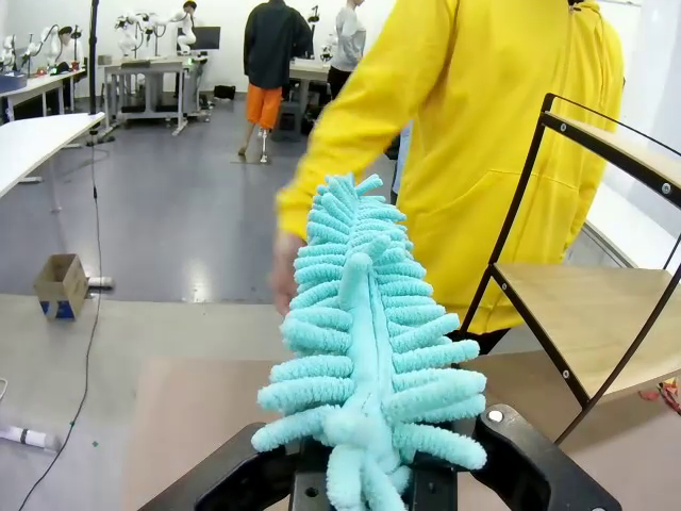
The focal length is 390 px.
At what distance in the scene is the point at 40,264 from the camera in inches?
72.15

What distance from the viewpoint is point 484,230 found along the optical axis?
58.7 cm

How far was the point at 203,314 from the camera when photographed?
5.721ft

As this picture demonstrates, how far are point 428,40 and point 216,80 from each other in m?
5.542

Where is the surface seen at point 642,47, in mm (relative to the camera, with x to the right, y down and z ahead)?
(1544, -1097, 1302)

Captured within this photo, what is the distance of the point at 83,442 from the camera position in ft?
3.522

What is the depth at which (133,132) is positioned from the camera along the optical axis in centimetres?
392.1

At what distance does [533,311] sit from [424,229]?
0.955 feet

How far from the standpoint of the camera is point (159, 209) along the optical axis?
2519 mm

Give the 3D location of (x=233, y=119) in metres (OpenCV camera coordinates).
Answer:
(-1.379, -1.812, 4.587)

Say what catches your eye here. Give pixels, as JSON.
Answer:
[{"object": "teal fluffy duster", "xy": [366, 319]}]

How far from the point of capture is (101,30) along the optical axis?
12.368 ft

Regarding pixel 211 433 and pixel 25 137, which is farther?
pixel 25 137

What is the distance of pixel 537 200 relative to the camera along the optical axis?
601 millimetres

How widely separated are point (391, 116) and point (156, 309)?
161.8 cm

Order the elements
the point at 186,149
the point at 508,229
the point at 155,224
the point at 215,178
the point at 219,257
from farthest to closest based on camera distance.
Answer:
the point at 186,149 > the point at 215,178 > the point at 155,224 > the point at 219,257 > the point at 508,229

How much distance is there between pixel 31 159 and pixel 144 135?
10.940 feet

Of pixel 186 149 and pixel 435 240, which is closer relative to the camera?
pixel 435 240
